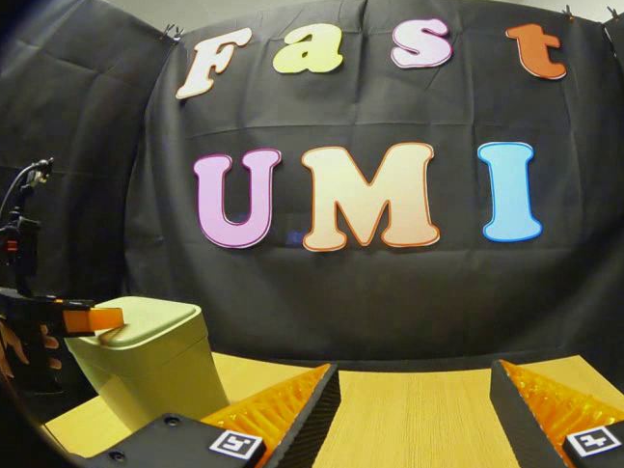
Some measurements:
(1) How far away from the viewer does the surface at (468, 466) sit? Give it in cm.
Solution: Somewhere near 30.7 centimeters.
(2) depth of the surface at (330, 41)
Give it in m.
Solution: Somewhere near 0.888 meters.
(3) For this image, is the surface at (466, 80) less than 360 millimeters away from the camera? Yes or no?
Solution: no
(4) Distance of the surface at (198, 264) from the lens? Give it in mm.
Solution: Its depth is about 943 millimeters.
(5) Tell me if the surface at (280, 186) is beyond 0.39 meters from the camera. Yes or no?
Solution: yes
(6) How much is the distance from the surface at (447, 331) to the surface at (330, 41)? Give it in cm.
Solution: Roughly 109.2 centimeters.
